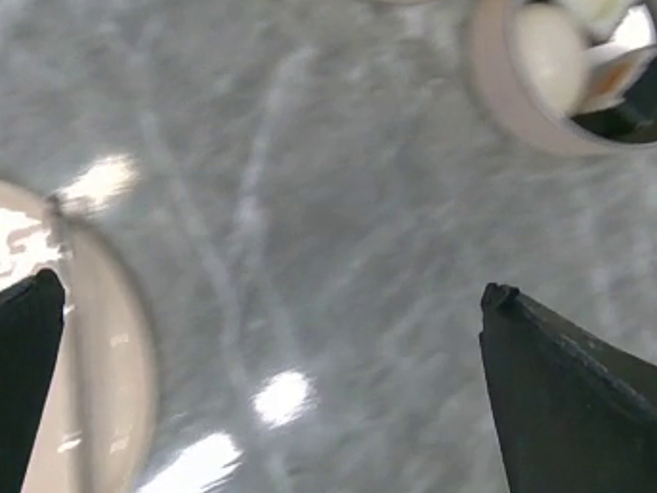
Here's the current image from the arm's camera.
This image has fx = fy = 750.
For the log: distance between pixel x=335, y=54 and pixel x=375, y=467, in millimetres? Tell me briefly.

roughly 216 millimetres

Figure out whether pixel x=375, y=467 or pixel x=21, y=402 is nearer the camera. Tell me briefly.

Going with pixel x=21, y=402.

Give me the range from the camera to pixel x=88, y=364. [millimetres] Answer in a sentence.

Pixel x=88, y=364 sits about 360 millimetres away.

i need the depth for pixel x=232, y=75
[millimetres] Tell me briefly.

Maybe 374 millimetres.

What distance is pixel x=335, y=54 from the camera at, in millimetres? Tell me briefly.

383 millimetres or so.

